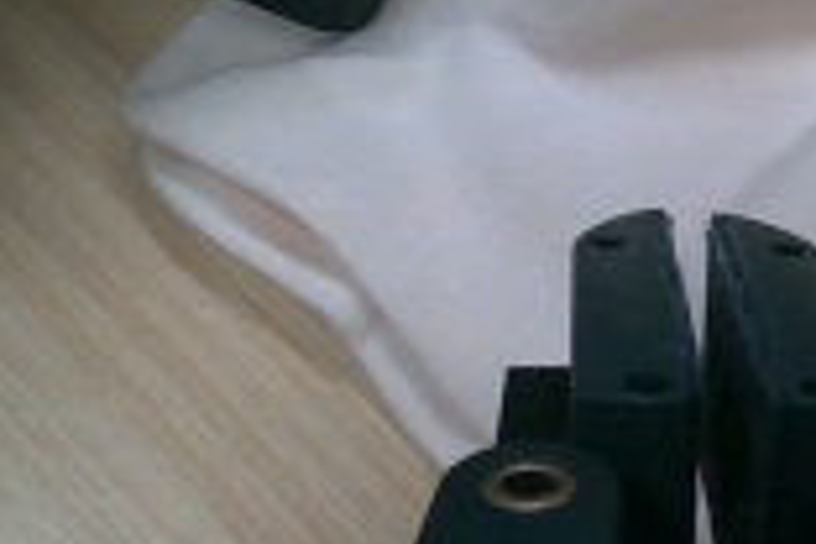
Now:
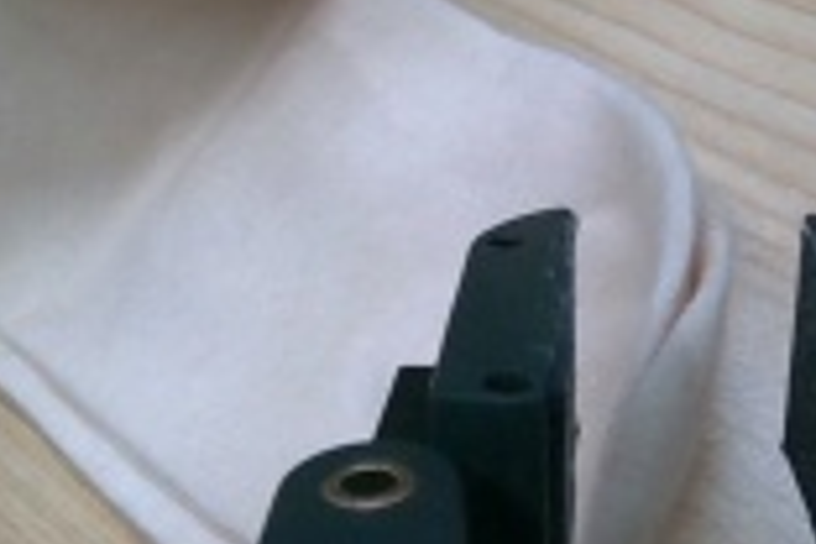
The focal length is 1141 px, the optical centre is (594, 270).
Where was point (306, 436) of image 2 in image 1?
hidden
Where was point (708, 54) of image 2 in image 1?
out of view
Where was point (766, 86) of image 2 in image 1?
out of view
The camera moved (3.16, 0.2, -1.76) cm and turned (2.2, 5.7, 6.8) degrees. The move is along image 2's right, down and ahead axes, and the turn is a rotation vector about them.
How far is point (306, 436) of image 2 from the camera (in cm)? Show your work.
Match in image 1: hidden, so can't triangulate
Depth ≈ 14.6 cm
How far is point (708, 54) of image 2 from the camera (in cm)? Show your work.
Match in image 1: out of view, so can't triangulate
Depth ≈ 18.7 cm
